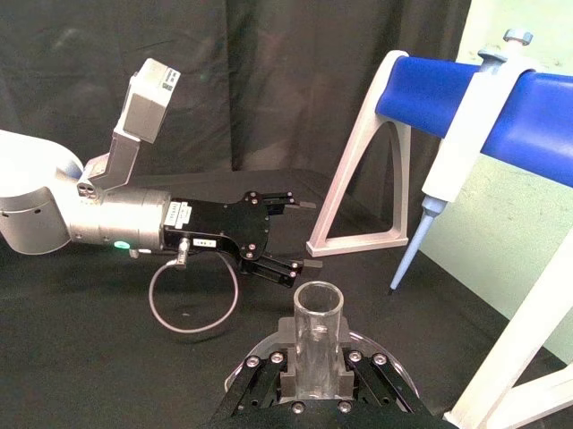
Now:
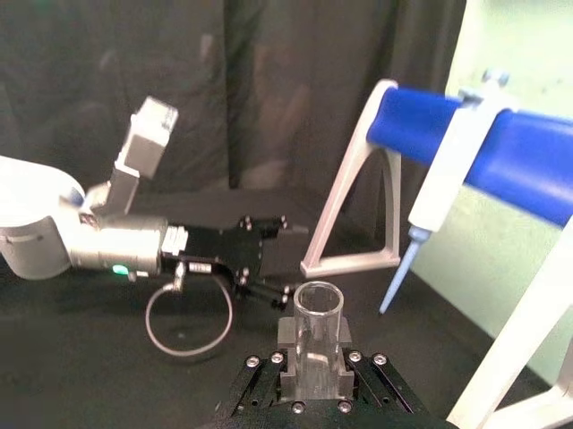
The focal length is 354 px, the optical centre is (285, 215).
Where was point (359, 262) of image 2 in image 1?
[366, 242]
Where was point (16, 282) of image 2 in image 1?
[16, 262]
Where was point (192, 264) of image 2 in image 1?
[196, 240]
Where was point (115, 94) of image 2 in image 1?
[115, 71]
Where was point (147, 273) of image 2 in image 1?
[149, 250]
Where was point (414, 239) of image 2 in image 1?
[426, 213]
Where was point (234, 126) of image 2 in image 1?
[236, 106]
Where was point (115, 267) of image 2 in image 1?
[117, 243]
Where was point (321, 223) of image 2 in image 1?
[328, 202]
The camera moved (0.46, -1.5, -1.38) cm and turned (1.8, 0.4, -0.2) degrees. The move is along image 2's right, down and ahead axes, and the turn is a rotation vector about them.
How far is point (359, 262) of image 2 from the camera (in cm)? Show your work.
In image 1: (366, 242)
Lens distortion: small
Without the rotation = (366, 242) rotated by (-1.8, -0.4, 0.2) degrees = (364, 253)
Parallax in y = 253 − 262 = -9 px, too small to triangulate
Estimated depth ≈ 55.5 cm
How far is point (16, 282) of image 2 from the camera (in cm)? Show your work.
In image 1: (16, 262)
Lens distortion: small
Without the rotation = (16, 262) rotated by (-1.8, -0.4, 0.2) degrees = (11, 273)
Parallax in y = 273 − 282 = -9 px, too small to triangulate
Estimated depth ≈ 44.2 cm
